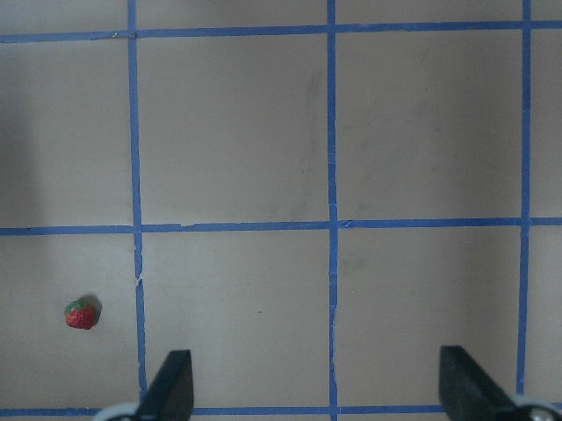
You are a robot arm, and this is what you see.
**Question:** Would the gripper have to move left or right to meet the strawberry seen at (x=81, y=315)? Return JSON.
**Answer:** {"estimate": "left"}

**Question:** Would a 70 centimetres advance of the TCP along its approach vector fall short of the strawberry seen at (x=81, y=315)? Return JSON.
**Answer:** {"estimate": false}

